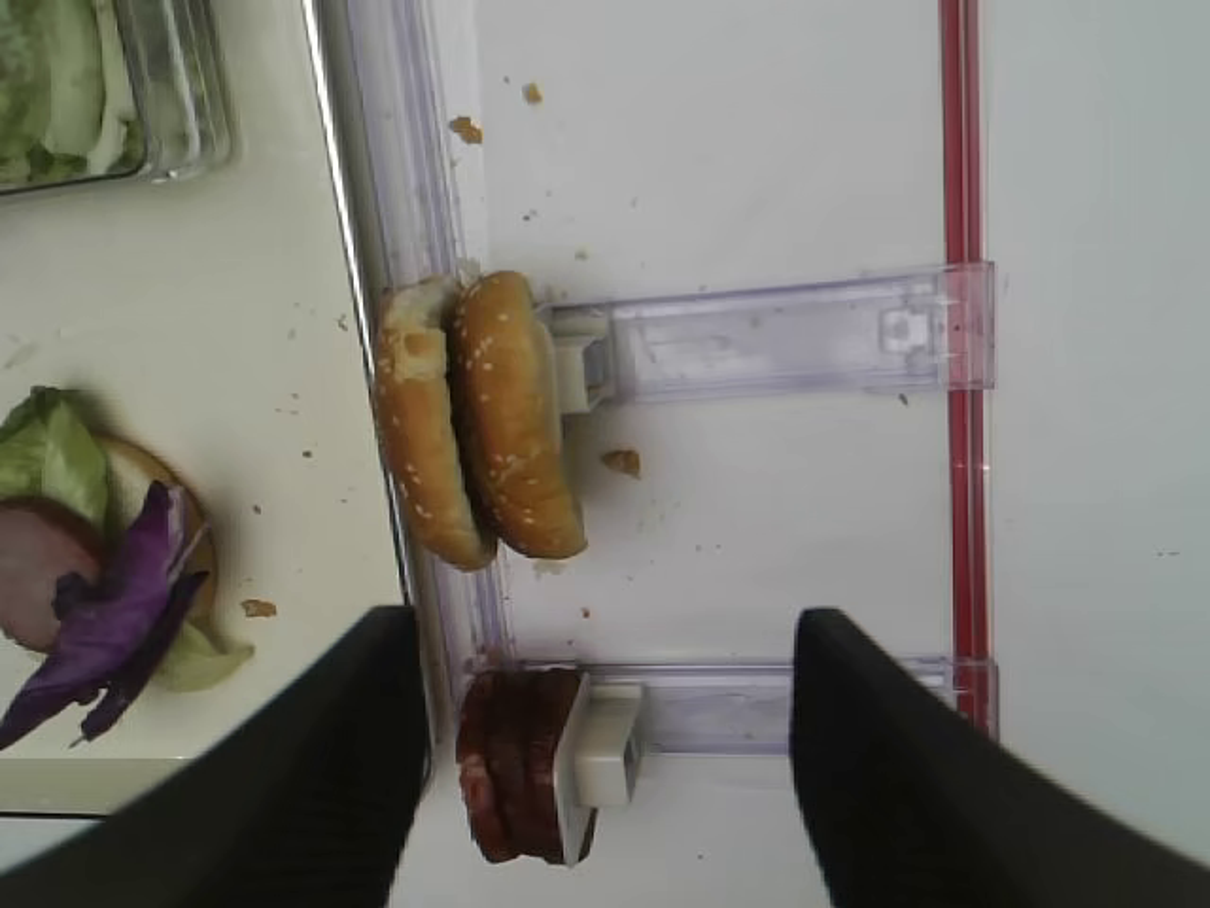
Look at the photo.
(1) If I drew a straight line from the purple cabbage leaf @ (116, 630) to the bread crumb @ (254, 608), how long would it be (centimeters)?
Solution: 5.0
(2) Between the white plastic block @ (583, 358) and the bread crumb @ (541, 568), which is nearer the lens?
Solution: white plastic block
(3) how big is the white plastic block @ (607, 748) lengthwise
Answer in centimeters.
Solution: 4.2
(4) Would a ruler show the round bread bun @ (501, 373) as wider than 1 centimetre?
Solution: yes
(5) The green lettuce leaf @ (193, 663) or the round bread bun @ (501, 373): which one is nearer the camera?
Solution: round bread bun
